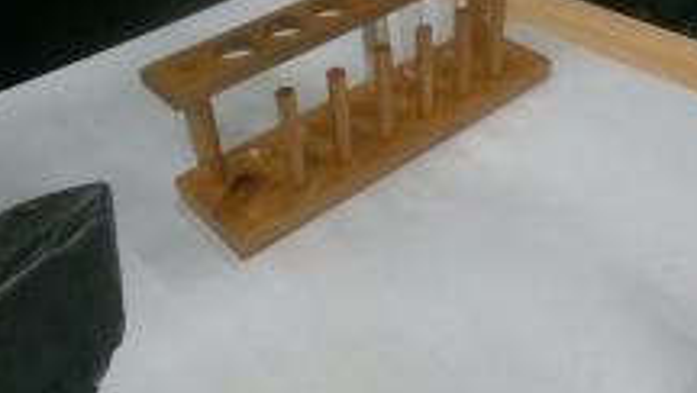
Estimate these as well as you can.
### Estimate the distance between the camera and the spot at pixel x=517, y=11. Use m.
0.573

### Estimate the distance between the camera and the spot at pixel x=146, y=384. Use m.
0.306

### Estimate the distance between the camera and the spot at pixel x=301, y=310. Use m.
0.329

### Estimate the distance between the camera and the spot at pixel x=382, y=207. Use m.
0.377

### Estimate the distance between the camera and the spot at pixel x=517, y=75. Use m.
0.435

